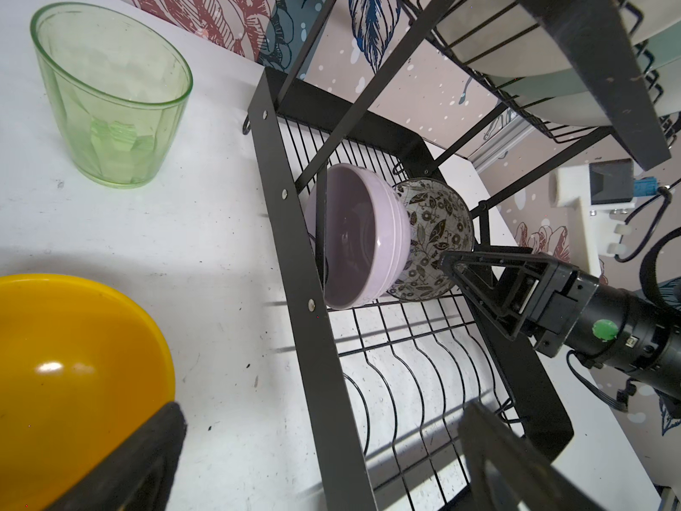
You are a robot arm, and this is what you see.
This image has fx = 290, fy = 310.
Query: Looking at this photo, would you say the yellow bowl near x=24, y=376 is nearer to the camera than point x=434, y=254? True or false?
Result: True.
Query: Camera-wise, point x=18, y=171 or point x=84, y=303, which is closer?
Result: Point x=84, y=303.
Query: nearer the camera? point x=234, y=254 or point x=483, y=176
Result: Point x=234, y=254.
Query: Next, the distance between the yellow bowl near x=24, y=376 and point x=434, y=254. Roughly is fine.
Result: About 313 mm.
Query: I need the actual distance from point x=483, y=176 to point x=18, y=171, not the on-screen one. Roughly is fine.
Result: About 925 mm.
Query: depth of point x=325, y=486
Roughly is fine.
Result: About 190 mm.
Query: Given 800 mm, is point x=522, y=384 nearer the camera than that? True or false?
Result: True.
